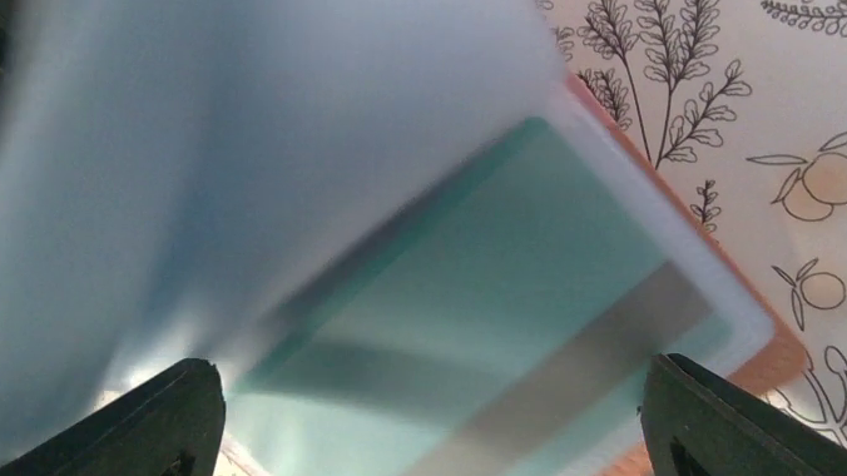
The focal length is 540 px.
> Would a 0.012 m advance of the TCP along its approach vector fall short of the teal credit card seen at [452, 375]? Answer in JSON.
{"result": true}
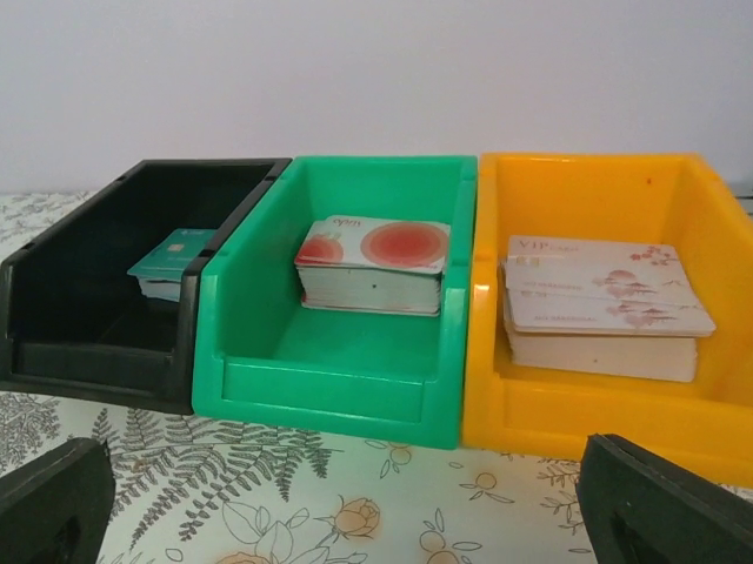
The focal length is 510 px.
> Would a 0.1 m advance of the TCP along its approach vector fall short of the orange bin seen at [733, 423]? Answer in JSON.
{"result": false}
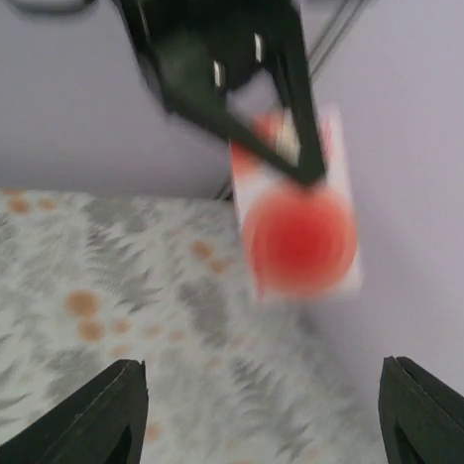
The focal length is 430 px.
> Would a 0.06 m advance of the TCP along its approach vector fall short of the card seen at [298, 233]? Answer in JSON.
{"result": true}
